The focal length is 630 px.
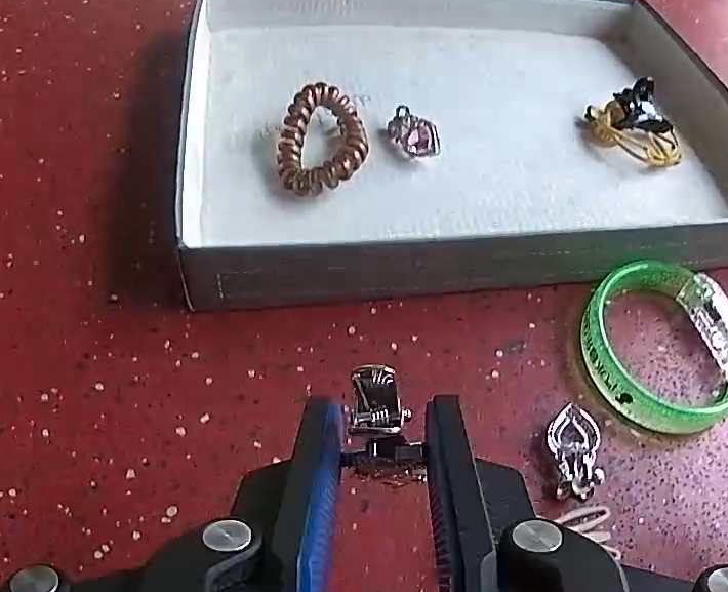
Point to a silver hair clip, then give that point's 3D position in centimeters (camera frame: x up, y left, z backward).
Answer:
[375, 410], at (-2.4, -0.2, -13.0)

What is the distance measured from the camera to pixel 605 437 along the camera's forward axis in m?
0.211

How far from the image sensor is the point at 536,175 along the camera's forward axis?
287mm

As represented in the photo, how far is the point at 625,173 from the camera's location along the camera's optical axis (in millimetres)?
296

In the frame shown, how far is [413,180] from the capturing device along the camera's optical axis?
0.275 m

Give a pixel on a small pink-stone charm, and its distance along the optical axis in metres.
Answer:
(414, 133), 0.277 metres

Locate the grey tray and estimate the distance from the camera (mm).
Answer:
(481,260), 226 mm

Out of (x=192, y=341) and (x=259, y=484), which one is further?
(x=192, y=341)

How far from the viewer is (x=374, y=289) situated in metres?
0.231

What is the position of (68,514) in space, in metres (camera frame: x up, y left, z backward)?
(-0.071, 0.094, -0.178)

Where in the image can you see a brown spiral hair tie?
(319, 139)

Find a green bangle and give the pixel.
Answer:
(665, 347)

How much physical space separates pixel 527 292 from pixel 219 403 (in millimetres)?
126

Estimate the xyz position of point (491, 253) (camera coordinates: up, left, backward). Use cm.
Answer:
(1.5, -4.6, -22.4)

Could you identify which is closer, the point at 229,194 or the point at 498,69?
the point at 229,194

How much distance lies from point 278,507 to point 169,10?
364 millimetres

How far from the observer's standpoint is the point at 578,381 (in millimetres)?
225

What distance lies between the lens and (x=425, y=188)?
0.895ft

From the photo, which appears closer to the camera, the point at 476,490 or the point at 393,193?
the point at 476,490

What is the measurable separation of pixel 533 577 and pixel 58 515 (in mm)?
161

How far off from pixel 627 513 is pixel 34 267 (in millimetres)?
243

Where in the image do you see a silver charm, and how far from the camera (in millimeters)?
(573, 444), 203 millimeters

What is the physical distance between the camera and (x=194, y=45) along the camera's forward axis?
0.277m
